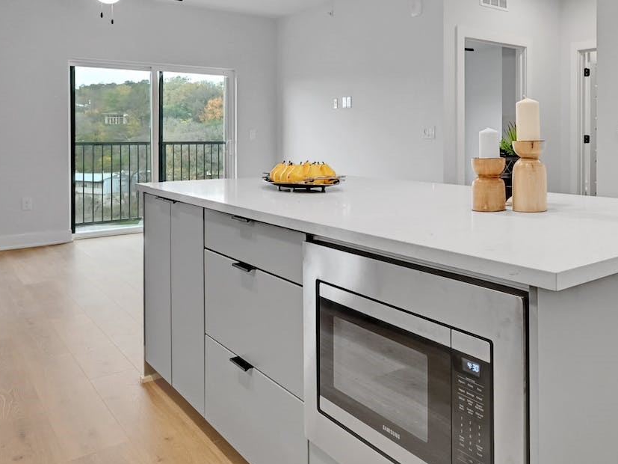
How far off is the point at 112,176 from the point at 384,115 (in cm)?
323

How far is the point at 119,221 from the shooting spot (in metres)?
7.49

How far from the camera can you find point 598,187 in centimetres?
410

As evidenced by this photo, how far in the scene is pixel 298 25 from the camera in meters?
7.18

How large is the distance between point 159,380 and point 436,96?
3.23 metres

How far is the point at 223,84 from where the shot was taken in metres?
7.69

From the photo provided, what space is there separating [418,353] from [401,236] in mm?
234

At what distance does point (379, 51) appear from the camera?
5759 mm

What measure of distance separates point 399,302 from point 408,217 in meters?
0.33

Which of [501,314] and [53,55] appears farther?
[53,55]

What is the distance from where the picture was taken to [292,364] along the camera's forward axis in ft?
5.75

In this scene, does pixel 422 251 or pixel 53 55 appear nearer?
pixel 422 251

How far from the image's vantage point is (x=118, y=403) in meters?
2.84

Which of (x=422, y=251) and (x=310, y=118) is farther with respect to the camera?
(x=310, y=118)

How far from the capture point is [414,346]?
1218 millimetres

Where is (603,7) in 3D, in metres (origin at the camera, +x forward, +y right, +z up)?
(3.89, 2.18, 1.67)

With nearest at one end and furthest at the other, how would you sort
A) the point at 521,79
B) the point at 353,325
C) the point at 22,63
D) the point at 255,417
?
the point at 353,325 → the point at 255,417 → the point at 521,79 → the point at 22,63

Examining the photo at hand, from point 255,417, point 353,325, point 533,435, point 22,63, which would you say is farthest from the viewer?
point 22,63

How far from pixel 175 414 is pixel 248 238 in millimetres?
1040

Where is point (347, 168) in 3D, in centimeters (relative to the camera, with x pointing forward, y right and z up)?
(649, 46, 70)

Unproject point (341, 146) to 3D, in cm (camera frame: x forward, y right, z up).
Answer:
(656, 39, 95)

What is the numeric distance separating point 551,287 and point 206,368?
1.72 meters

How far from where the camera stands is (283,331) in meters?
1.79
